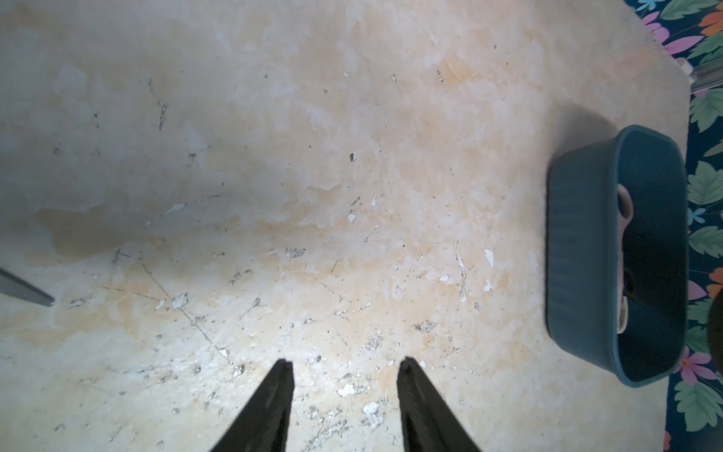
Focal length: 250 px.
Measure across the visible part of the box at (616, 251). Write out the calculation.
True span ≈ 21.4 cm
Edges: (615, 375), (617, 134)
Span in pixels = √((617 − 615)² + (375 − 134)²) = 241 px
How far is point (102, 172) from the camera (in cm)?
14.6
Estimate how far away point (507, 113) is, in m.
0.276
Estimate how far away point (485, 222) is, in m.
0.262
